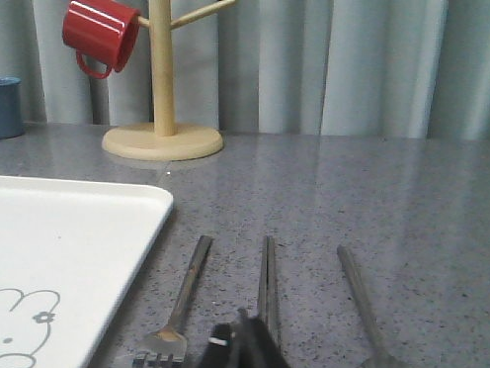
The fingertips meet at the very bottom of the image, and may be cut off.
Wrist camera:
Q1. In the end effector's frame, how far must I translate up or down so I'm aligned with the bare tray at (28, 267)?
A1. 6.9 cm down

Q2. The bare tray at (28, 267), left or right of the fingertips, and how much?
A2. 14.0 cm to the left

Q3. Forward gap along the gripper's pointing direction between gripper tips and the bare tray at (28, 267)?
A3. 19.7 cm

